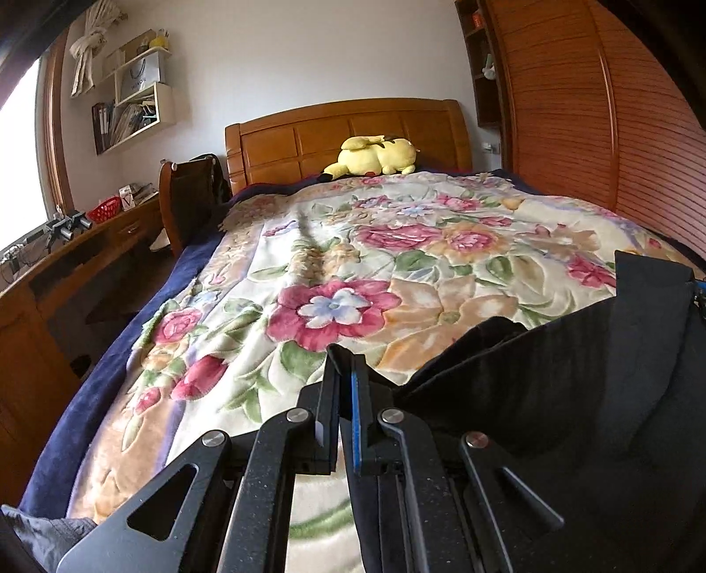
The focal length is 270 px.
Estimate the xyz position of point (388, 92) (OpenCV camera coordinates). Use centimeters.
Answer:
(25.9, -122.7, 129.1)

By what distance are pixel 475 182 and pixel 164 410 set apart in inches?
54.89

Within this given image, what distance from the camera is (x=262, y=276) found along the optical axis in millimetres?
582

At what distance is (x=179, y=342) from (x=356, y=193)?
3.022 feet

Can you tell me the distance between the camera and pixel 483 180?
1150 millimetres

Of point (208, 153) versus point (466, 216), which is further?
point (208, 153)

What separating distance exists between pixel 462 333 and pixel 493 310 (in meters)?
0.073

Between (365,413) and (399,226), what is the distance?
0.707 metres

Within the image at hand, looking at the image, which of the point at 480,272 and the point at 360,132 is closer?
the point at 480,272

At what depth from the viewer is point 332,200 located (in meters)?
1.057

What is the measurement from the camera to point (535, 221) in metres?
0.662

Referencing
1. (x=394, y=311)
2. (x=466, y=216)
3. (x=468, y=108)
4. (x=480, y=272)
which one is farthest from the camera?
(x=468, y=108)

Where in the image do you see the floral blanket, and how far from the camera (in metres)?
(397, 265), 0.527 metres

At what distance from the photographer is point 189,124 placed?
1241 mm

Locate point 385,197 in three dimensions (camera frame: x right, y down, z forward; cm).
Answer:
(15.7, -39.4, 102.6)

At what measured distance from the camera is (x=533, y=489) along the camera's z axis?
0.042m

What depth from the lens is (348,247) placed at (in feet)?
2.068

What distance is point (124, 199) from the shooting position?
1.053 meters
